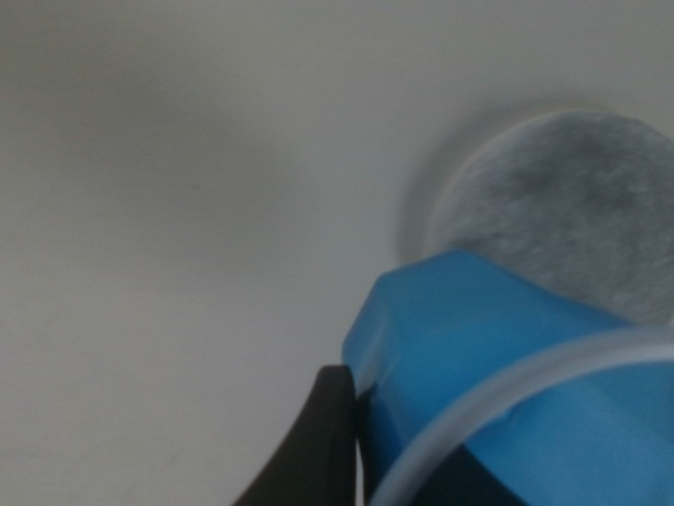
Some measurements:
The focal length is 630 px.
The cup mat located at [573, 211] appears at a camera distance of 20.6 centimetres.
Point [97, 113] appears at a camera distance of 18.3 centimetres.
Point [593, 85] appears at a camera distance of 20.0 centimetres.
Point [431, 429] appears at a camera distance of 9.0 centimetres.
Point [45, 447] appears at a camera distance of 19.9 centimetres.
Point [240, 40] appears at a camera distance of 18.4 centimetres.
